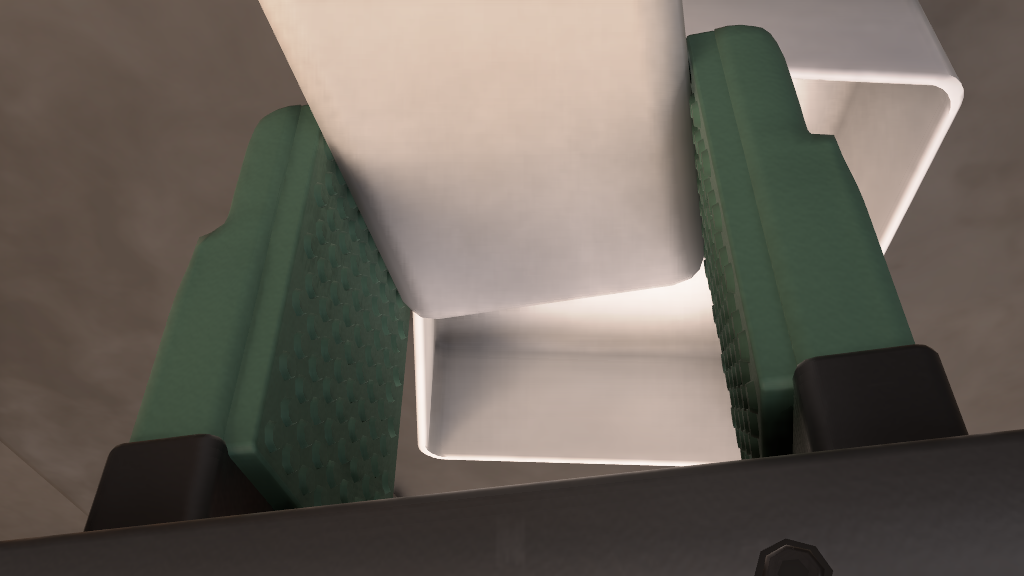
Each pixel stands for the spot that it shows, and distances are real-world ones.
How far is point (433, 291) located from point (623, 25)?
0.160ft

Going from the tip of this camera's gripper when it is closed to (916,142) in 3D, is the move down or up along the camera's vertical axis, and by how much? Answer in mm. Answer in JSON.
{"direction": "up", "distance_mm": 26}

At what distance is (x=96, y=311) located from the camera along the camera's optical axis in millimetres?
419

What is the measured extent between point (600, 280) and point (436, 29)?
4.5 centimetres

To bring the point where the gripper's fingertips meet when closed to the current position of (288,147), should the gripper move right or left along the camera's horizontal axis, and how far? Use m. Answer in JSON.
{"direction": "left", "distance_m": 0.030}

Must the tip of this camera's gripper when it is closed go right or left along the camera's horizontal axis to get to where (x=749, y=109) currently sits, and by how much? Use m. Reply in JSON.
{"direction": "right", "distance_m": 0.023}

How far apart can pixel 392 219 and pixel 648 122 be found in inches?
1.38

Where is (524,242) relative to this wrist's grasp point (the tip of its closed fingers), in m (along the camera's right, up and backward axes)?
(-0.001, -0.009, 0.006)

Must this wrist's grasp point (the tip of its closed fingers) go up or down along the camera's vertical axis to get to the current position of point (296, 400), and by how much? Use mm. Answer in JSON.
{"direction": "down", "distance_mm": 27}

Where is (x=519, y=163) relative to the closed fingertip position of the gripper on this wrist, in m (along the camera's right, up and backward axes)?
(-0.002, 0.000, 0.016)

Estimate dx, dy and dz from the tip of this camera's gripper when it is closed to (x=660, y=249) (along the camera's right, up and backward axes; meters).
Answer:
(0.017, -0.010, 0.005)

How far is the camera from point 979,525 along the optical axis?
0.197 ft

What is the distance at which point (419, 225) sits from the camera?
0.122m

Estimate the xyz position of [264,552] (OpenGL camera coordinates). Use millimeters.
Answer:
(-18, -20, -70)

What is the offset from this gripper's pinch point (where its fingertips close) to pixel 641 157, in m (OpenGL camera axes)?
(0.013, 0.000, 0.017)

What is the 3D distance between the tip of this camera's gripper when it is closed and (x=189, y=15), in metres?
0.218

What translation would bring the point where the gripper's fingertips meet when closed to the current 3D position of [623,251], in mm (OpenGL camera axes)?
(12, -10, 5)

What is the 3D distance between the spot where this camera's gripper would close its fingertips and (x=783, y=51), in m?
0.145

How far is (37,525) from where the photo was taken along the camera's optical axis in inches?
65.60

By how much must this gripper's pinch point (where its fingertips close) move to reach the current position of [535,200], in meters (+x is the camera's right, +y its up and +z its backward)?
(0.000, -0.004, 0.012)
